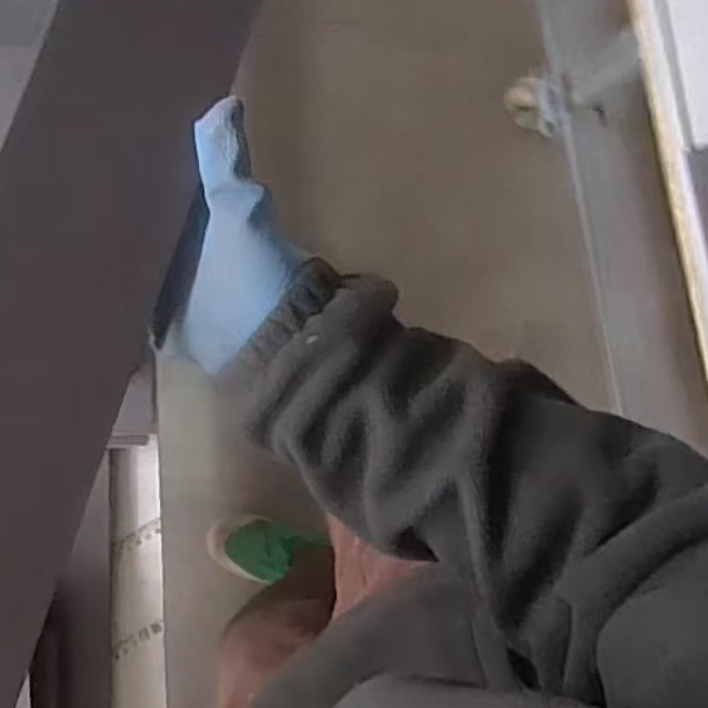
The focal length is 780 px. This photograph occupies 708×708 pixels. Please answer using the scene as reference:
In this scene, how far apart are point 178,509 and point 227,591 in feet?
0.51

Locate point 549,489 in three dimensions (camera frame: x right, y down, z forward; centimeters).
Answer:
(7.7, 5.5, 35.8)

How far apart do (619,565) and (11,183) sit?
31.0cm

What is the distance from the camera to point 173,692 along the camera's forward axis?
51.63 inches

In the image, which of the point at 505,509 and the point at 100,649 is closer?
the point at 505,509

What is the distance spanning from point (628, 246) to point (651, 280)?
6.1 centimetres

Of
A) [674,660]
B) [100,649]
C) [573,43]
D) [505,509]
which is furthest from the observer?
[573,43]

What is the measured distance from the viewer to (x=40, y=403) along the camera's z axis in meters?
0.38

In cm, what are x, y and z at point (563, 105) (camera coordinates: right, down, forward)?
(30.9, -38.9, 126.4)

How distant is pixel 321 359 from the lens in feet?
1.18

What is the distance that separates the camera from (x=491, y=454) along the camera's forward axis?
14.25 inches

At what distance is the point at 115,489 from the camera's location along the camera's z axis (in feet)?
2.69

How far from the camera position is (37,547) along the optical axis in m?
0.36

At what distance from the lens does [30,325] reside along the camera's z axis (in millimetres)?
373

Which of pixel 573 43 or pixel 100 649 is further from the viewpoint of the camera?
pixel 573 43

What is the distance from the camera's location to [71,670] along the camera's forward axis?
2.649ft

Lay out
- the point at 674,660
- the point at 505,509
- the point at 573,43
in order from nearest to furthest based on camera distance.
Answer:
the point at 674,660 < the point at 505,509 < the point at 573,43

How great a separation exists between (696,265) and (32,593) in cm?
77.3

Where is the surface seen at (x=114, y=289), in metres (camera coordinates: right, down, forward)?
(-0.131, -0.035, 0.403)

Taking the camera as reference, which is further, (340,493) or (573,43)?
(573,43)

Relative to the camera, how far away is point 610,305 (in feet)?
4.25

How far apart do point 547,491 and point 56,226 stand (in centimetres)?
26.3

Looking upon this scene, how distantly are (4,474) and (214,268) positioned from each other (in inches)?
5.65
